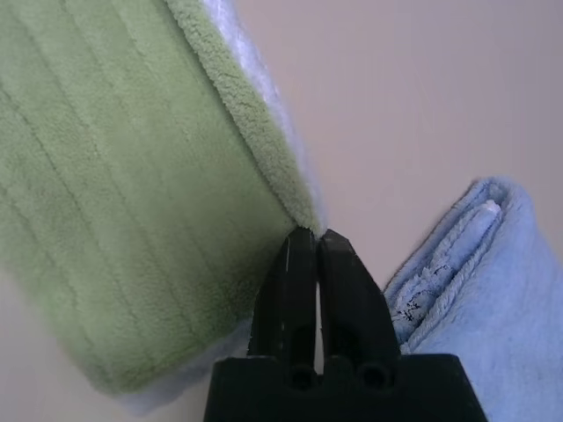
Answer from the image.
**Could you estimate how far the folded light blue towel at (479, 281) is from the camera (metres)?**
It's roughly 0.157 m from the lens.

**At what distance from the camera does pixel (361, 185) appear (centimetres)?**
Approximately 18.1 cm.

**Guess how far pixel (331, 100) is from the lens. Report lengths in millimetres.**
The camera is 173 mm from pixel (331, 100).

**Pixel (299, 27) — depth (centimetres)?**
16.5 cm or so.

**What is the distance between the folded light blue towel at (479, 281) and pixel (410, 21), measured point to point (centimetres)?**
Close to 15.5 cm.

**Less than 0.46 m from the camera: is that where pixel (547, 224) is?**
yes

